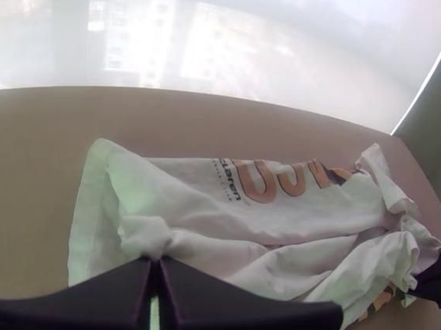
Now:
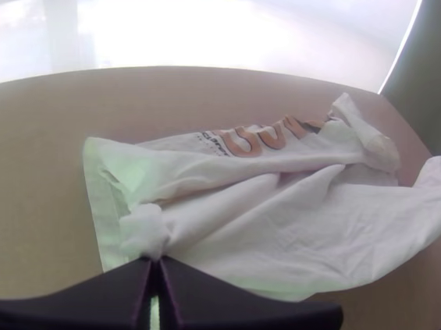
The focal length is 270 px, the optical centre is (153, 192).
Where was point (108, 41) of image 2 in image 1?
[118, 52]
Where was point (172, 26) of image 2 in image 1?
[190, 42]
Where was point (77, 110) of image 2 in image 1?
[75, 137]
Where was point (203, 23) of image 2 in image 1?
[224, 43]
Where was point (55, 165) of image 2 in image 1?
[43, 210]
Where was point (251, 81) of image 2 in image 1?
[273, 119]
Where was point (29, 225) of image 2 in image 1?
[9, 286]
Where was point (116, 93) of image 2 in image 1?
[123, 120]
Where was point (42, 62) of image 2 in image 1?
[44, 66]
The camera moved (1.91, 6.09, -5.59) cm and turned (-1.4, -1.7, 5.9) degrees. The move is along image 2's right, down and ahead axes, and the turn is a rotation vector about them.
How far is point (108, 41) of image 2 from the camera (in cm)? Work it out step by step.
In image 1: (118, 52)
Lens distortion: too large to triangulate
Estimated depth: about 65.3 cm
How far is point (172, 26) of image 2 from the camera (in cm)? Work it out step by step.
In image 1: (190, 42)
Lens distortion: too large to triangulate
Estimated depth: about 64.0 cm
